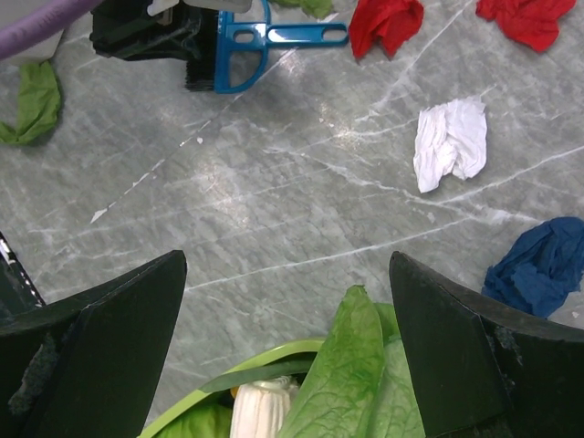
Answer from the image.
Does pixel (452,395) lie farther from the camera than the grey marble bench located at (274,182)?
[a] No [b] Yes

[a] No

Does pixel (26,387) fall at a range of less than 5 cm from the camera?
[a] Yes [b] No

[b] No

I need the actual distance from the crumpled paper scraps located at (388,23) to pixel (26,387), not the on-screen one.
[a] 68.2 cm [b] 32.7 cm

[b] 32.7 cm

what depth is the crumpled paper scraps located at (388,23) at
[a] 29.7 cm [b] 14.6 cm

[a] 29.7 cm

